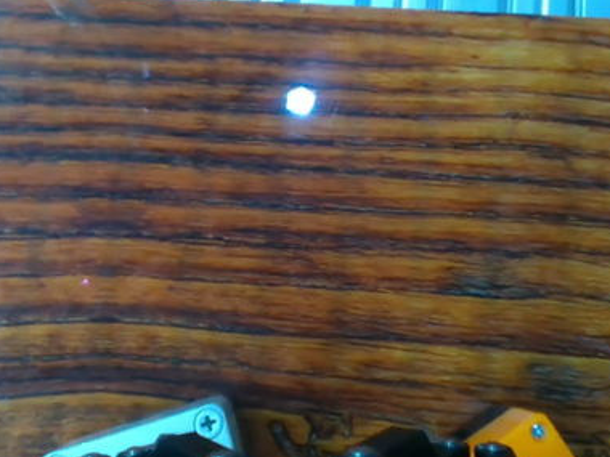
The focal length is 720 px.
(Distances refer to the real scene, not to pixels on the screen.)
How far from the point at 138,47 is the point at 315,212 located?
0.431ft

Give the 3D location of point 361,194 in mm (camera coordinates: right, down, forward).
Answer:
(31, -18, 389)

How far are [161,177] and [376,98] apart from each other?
0.124 meters

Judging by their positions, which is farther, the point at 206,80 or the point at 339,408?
the point at 206,80

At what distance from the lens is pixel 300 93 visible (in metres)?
0.396

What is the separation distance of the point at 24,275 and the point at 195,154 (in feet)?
0.351

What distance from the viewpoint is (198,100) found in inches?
15.44

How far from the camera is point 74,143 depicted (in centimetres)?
38.5

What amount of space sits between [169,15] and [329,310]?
183mm

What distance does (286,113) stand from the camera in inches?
15.49

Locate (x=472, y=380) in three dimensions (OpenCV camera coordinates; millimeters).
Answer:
(87, 79, 376)

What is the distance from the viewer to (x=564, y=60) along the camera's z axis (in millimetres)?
407

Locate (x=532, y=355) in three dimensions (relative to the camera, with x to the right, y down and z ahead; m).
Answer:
(0.119, 0.066, 0.380)

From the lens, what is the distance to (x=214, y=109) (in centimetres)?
39.2

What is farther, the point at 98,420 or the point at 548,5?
the point at 548,5

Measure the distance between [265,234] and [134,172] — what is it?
77 mm

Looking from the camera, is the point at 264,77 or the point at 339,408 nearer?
the point at 339,408

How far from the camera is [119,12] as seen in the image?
1.305 ft

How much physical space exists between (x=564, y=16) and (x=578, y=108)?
54 millimetres

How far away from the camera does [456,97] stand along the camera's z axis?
400mm

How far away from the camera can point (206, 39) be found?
0.398 metres
